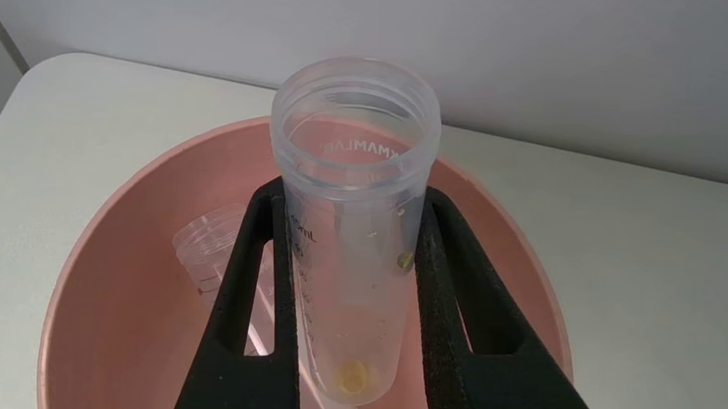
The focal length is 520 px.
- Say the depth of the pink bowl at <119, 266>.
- The pink bowl at <119, 266> sits about 0.163 m away.
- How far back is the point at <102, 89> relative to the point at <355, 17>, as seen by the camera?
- The point at <102, 89> is 0.035 m farther back.
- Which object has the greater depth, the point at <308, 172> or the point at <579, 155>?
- Probably the point at <579, 155>.
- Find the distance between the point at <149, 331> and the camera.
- Roughly 0.181 m.
